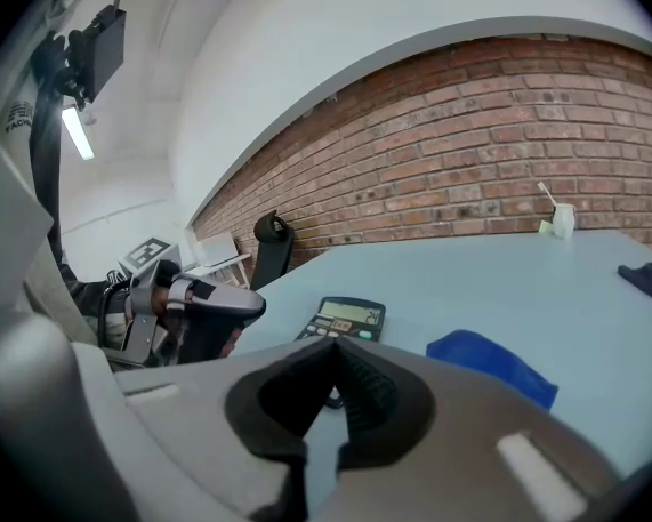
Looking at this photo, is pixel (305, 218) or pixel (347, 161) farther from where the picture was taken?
pixel (305, 218)

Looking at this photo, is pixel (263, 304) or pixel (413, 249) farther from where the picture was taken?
pixel (413, 249)

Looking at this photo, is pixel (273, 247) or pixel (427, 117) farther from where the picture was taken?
pixel (273, 247)

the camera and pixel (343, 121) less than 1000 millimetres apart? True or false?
true

